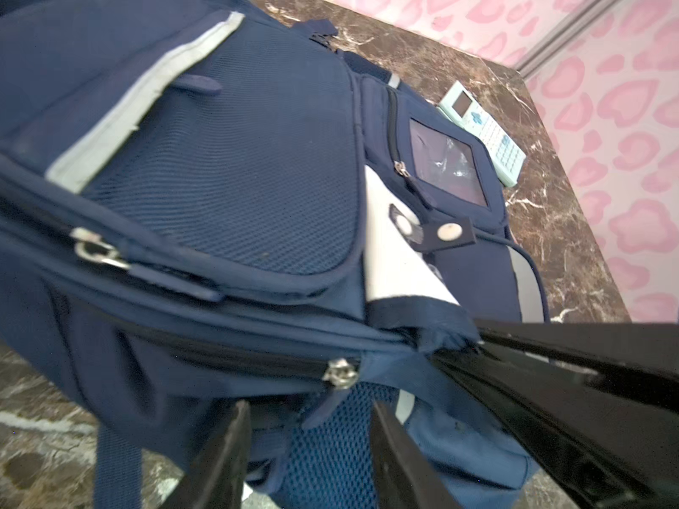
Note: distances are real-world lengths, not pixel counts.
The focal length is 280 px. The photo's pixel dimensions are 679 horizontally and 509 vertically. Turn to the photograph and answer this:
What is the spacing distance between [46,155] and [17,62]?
48 millimetres

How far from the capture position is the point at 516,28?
1.939ft

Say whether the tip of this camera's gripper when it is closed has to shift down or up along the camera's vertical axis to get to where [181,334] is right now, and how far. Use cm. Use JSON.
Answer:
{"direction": "up", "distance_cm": 2.5}

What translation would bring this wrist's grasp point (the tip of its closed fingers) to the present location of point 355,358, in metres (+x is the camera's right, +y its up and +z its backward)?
(0.016, 0.012, -0.018)

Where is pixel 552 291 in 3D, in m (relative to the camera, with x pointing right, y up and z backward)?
(0.301, -0.049, -0.443)

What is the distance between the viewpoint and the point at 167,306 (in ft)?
0.283

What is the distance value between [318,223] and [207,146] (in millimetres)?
56

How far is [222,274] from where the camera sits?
0.088 metres

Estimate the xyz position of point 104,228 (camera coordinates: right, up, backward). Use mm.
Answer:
(-70, 7, -77)

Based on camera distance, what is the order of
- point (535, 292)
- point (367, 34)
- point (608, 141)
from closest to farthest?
point (535, 292)
point (367, 34)
point (608, 141)

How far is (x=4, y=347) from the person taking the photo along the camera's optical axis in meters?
0.145

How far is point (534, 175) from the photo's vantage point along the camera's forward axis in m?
0.530

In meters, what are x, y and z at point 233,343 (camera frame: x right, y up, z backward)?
(-0.038, -0.029, -0.097)

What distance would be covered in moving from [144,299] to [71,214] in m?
0.031

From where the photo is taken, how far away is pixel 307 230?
0.375ft

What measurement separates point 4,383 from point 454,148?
0.376 m

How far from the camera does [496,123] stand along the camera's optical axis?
0.488 m

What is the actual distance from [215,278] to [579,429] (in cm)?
12.2

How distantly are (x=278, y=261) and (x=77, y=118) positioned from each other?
3.11 inches

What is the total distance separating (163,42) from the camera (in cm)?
13.0

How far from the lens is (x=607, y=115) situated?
1.937ft

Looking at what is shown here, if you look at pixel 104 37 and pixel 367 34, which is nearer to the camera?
pixel 104 37

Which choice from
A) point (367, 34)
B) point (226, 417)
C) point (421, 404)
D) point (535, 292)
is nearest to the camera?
point (226, 417)

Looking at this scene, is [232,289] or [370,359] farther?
[370,359]

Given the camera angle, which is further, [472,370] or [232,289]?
[472,370]

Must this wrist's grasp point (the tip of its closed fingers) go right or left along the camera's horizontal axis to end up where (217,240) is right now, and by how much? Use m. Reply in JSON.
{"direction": "left", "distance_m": 0.031}

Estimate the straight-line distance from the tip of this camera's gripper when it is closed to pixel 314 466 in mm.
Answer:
57
